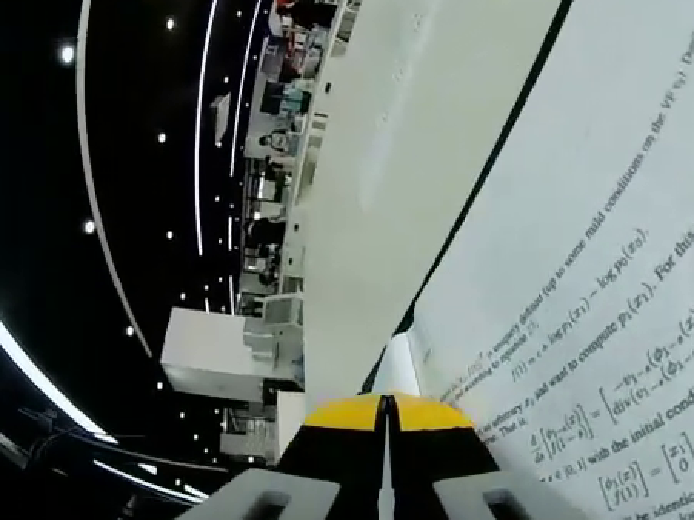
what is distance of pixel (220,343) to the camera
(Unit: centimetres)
416.9 cm.
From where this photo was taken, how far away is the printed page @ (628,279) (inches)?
1.7 in.
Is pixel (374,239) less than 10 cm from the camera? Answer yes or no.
No.
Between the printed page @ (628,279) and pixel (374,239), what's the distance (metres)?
0.206 m.
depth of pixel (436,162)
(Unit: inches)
6.0 in.
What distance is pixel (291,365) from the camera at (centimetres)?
404.0 cm.
